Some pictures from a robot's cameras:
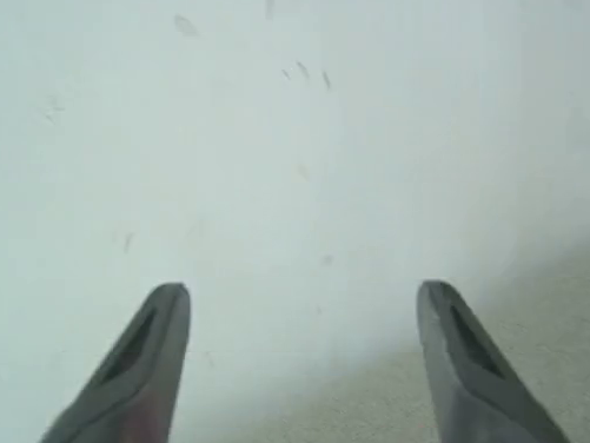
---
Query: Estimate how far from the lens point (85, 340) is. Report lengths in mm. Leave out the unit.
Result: 422
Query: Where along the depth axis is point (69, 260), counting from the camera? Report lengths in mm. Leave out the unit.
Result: 395
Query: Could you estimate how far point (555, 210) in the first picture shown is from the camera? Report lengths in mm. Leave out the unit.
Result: 605
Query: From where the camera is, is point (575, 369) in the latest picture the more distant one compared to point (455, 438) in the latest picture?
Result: Yes
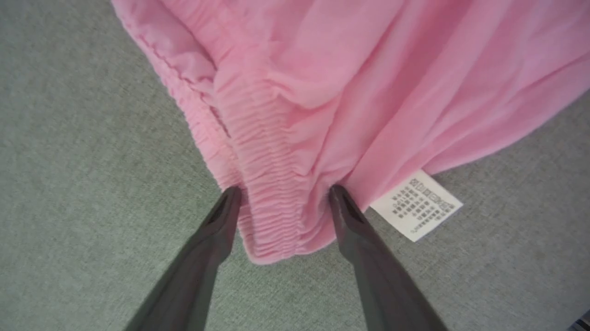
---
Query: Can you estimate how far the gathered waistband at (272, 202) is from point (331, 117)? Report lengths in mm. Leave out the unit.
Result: 44
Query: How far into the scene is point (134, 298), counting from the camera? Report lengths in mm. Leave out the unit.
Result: 132
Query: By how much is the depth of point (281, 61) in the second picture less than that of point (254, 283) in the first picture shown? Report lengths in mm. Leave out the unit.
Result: 382
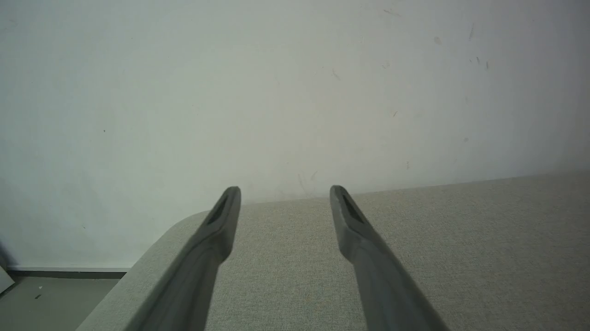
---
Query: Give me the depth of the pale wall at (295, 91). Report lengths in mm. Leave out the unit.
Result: 493
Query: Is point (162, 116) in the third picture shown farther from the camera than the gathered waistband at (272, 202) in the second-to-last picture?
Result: Yes
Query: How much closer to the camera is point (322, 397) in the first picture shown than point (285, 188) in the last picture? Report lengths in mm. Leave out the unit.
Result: 184
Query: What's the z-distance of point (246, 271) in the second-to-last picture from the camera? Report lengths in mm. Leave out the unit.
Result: 122
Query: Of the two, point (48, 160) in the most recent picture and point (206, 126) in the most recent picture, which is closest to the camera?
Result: point (206, 126) in the most recent picture
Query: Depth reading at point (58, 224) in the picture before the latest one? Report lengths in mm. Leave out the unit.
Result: 133
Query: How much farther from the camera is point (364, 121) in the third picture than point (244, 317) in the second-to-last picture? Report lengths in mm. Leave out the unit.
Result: 372
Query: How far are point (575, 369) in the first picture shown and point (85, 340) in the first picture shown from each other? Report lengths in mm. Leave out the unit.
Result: 342
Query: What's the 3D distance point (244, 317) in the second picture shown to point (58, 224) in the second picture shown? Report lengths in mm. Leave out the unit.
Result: 128
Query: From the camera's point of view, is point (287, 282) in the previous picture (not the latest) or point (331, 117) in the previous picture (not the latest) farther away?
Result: point (287, 282) in the previous picture (not the latest)
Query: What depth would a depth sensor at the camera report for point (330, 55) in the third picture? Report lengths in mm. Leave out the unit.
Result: 456
